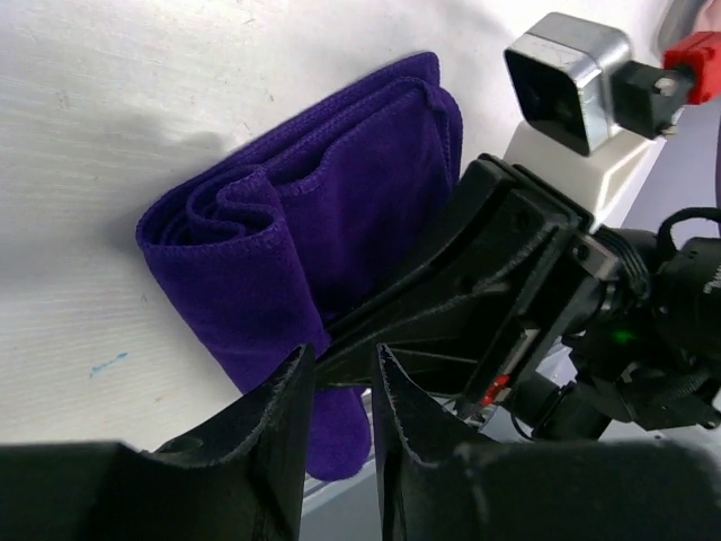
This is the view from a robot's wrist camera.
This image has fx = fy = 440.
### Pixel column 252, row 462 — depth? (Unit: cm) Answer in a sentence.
From the viewpoint of this photo, pixel column 252, row 462 is 6.8 cm away.

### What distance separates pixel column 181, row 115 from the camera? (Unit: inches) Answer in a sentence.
From the lens, pixel column 181, row 115 is about 6.1 in away.

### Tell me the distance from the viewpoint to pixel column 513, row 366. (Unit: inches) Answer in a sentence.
Measured from the camera, pixel column 513, row 366 is 7.8 in away.

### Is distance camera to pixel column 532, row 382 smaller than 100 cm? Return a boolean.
true

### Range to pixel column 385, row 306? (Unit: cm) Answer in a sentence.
In this image, the depth of pixel column 385, row 306 is roughly 18.9 cm.

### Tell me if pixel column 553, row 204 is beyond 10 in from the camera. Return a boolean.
false

